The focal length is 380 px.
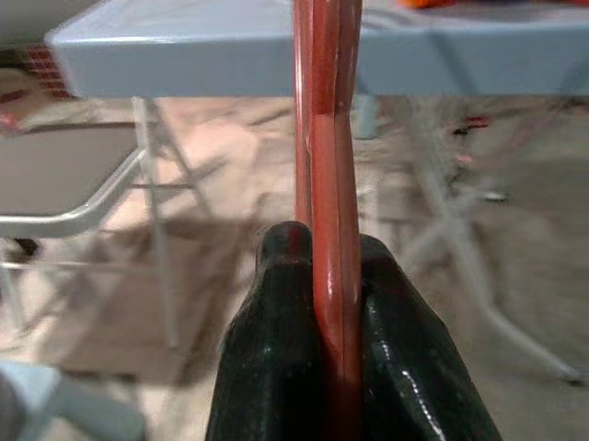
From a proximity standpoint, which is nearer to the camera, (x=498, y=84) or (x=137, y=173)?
(x=498, y=84)

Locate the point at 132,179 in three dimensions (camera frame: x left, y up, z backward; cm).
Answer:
(33.9, 8.2, -75.0)

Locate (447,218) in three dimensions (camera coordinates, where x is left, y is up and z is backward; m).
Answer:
(-0.238, 0.003, -0.597)

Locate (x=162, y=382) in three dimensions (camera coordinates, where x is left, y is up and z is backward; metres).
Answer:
(0.312, -0.370, -0.834)

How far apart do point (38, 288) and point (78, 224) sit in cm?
60.2

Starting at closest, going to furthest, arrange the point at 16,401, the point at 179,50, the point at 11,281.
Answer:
the point at 179,50 → the point at 16,401 → the point at 11,281

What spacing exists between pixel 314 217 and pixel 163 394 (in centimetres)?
89.6

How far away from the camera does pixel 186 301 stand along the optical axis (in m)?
0.976

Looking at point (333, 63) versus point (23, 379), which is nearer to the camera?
point (333, 63)

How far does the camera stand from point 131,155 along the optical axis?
758 millimetres

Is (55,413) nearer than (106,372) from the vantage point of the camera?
Yes

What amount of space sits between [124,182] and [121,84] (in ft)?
1.644

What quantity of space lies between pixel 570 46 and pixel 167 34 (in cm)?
24.5

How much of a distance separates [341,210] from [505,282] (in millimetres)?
1012

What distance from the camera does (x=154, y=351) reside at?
2.904 ft

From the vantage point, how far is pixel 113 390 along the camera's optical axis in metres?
0.826

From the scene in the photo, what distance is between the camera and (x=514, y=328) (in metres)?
0.775

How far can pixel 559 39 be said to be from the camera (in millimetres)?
209

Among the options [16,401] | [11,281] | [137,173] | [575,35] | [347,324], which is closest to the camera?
[347,324]

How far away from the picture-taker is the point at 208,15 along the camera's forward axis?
26.6 cm

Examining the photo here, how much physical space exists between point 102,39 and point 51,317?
97.0 cm

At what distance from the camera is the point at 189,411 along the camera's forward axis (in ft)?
2.591

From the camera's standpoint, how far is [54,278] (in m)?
1.066
